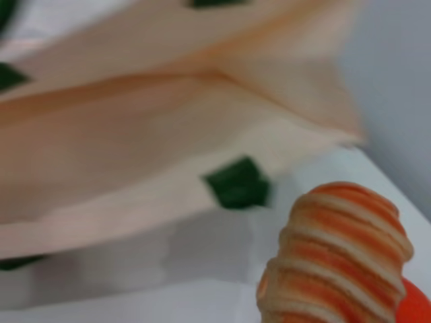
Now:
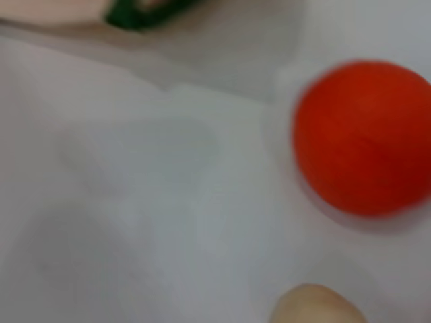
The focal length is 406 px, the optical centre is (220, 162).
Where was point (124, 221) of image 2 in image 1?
out of view
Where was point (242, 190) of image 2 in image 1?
out of view
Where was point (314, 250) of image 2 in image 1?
out of view
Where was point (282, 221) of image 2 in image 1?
out of view
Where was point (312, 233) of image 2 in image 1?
out of view
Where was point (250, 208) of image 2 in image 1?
out of view
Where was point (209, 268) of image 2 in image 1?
out of view
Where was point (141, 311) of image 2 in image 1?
out of view
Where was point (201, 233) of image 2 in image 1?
out of view
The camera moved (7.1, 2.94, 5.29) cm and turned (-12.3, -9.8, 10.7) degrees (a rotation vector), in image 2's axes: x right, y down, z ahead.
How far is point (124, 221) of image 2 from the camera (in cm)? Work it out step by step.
In image 1: out of view, so can't triangulate
Estimated depth ≈ 25.8 cm
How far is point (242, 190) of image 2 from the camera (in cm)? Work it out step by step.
In image 1: out of view, so can't triangulate
Estimated depth ≈ 26.2 cm
